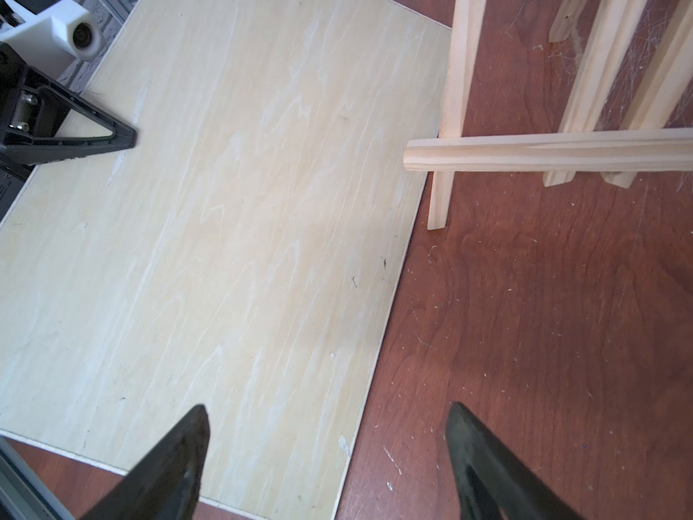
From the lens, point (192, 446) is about 8.2 centimetres away.
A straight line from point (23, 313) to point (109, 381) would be 10.1 centimetres long.
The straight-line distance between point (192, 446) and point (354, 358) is 17.3 centimetres.
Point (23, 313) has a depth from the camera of 24.9 centimetres.
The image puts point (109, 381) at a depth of 24.8 centimetres.
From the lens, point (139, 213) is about 27.7 centimetres away.
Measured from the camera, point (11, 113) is 22.2 centimetres away.
